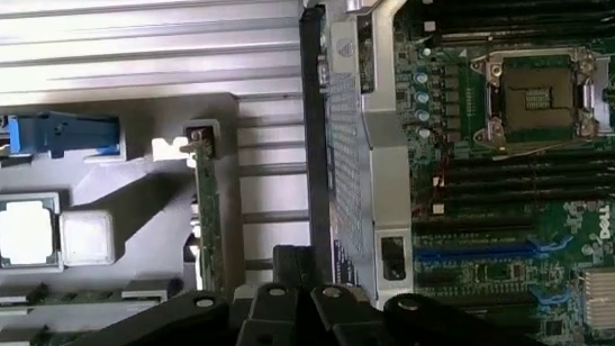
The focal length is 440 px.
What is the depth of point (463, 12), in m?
0.34
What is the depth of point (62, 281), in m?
0.36
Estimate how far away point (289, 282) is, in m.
0.12
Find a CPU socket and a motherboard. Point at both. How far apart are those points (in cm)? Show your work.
CPU socket: pixel (543, 94), depth: about 33.9 cm
Motherboard: pixel (507, 66), depth: about 34.0 cm
Offset across the image: about 3.6 cm
Depth offset = 34.0 - 33.9 = 0.1 cm
Distance = sqrt(offset across the image^2 + depth offset^2) = sqrt(3.6^2 + 0.1^2) = 3.6 cm
